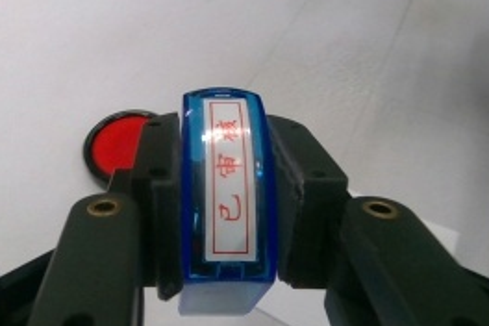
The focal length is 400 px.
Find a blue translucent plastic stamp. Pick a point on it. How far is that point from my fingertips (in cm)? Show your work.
Where the fingertips would meet: pixel (210, 169), depth: about 10.8 cm
Blue translucent plastic stamp: pixel (228, 217), depth: about 9.8 cm
Forward = object depth - fingertip depth = 9.8 - 10.8 = -1.0 cm
Right of the fingertips: about 0.4 cm
Down from the fingertips: about 1.2 cm
Distance = sqrt(forward^2 + right^2 + down^2) = sqrt((-1.0)^2 + 0.4^2 + 1.2^2) = 1.6 cm
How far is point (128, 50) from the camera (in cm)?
35.3
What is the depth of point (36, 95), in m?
0.321
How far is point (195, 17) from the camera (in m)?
0.383
